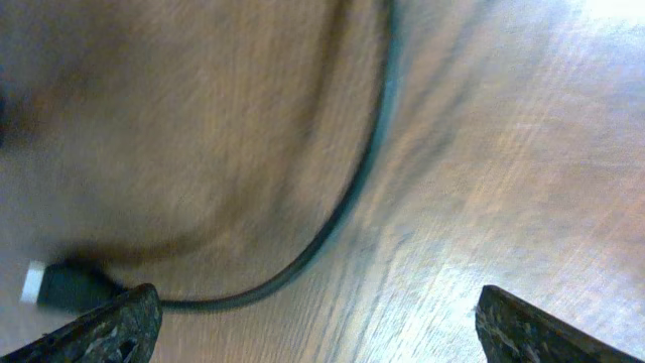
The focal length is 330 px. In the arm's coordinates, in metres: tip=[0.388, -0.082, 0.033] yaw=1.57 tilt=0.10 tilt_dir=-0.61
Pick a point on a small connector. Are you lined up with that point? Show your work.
Small connector: at (68, 286)
Spot straight below the gripper: (326, 215)
Offset right in the image ≈ -0.122 m
Offset up in the image ≈ -0.043 m
Image right, in the arm's axes = (cos(yaw), sin(yaw)) = (cos(1.57), sin(1.57)) = (0.001, 1.000)
Image up, in the arm's axes = (-sin(yaw), cos(yaw)) = (-1.000, 0.001)
Move = offset right × image right + offset up × image up = -0.122 × (0.001, 1.000) + (-0.043) × (-1.000, 0.001) = (0.043, -0.122) m
New position = tip + move = (0.388, -0.082) + (0.043, -0.122) = (0.431, -0.204) m
Length of the move = √(0.043² + (-0.122)²) = 0.129 m
Lined up (within 0.02 m)? 0.129 ≥ 0.02, so no
